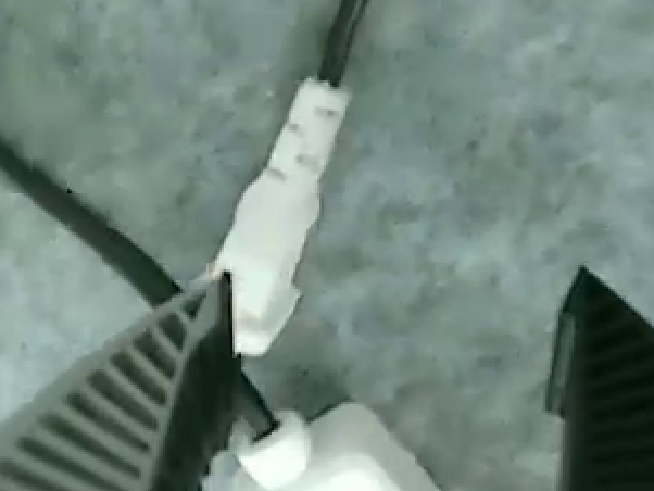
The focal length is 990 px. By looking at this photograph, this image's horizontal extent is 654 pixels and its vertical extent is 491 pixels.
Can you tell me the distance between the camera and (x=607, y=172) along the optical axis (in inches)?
6.08

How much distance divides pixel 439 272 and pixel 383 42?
0.04 metres

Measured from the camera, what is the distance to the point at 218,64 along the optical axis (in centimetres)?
15.2

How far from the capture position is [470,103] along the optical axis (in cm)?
14.9

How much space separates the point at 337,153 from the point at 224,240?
2.2cm

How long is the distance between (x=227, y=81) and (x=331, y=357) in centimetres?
5.1

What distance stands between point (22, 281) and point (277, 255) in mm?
47

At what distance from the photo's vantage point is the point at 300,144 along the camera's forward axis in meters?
0.15

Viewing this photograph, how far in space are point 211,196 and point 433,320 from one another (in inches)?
1.67

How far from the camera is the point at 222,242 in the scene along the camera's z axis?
0.547 feet

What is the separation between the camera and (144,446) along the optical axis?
0.10 meters

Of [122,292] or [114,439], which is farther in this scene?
[122,292]

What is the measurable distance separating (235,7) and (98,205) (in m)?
0.04

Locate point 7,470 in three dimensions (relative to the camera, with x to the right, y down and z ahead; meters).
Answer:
(-0.030, 0.021, 0.095)

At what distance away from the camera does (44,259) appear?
166 mm

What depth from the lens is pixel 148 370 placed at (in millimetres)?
111

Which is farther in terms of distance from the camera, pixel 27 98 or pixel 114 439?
pixel 27 98

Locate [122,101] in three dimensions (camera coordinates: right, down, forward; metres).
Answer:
(-0.032, -0.023, 0.155)

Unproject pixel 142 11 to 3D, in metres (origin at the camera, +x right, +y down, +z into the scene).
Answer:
(-0.028, -0.036, 0.149)

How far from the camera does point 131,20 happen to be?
149 millimetres
